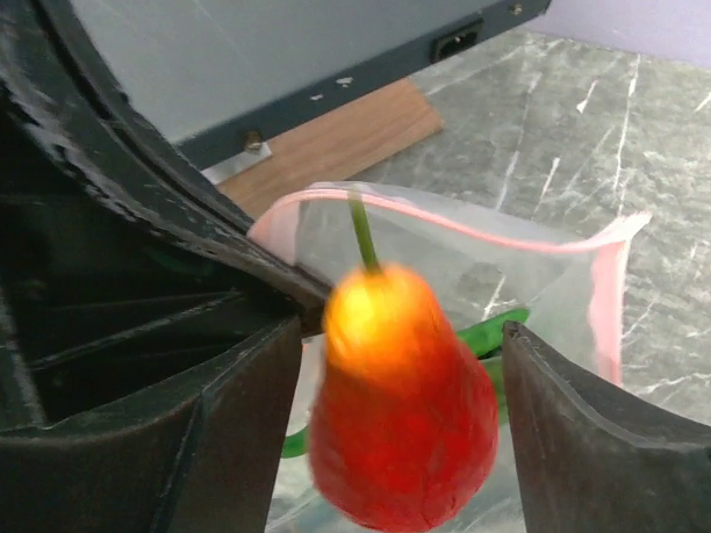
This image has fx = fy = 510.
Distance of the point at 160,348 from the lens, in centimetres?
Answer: It's 13.5 centimetres away.
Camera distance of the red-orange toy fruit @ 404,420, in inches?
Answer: Looks like 5.1 inches.
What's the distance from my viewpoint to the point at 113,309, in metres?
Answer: Its depth is about 0.125 metres.
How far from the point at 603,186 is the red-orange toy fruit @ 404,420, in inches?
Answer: Best guess: 15.8 inches.
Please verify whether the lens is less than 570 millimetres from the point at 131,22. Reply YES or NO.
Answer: YES.
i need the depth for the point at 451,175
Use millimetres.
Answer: I'd say 496 millimetres.
